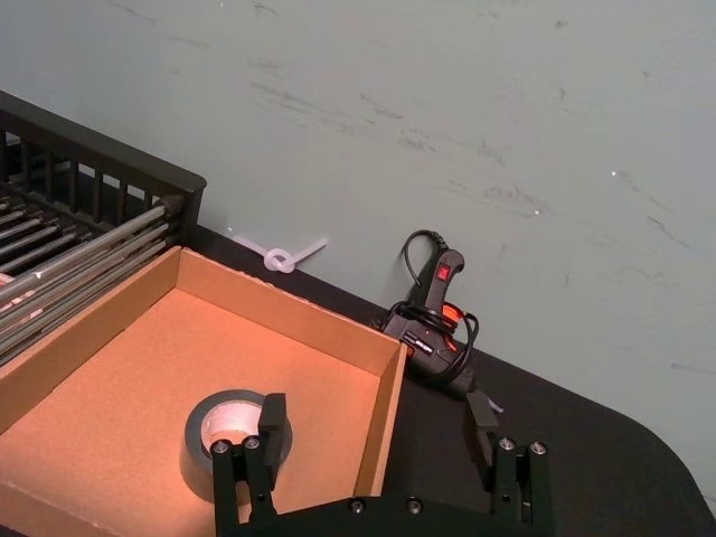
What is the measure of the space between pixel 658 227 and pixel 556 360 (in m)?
0.151

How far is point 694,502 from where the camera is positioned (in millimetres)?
363

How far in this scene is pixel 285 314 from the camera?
354 millimetres

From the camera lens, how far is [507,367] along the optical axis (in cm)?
43.2

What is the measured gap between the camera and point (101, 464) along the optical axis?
23.2cm

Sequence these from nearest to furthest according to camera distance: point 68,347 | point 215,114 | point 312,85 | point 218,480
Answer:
point 218,480 → point 68,347 → point 312,85 → point 215,114

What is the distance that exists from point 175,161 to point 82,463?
301mm

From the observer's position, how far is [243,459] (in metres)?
0.152

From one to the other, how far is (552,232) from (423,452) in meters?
0.209

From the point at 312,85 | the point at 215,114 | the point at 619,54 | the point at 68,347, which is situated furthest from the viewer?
the point at 215,114

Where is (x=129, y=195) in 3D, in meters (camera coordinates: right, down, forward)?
(-0.195, -0.067, 0.369)

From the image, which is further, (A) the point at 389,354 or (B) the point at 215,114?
(B) the point at 215,114

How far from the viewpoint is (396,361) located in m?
0.329

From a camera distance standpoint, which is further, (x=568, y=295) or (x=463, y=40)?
(x=568, y=295)

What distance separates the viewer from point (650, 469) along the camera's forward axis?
38.0 centimetres

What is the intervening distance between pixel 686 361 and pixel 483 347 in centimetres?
17.7

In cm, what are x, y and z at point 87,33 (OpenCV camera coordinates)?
(-25.5, -22.6, 40.7)

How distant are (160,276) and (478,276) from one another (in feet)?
0.887

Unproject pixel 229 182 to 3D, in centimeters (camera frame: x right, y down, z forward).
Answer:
(-12.9, -9.1, 43.2)

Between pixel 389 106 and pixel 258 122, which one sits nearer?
pixel 389 106

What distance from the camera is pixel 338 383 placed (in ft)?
1.118

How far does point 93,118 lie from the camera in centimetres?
44.4

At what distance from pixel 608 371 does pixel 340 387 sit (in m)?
0.263
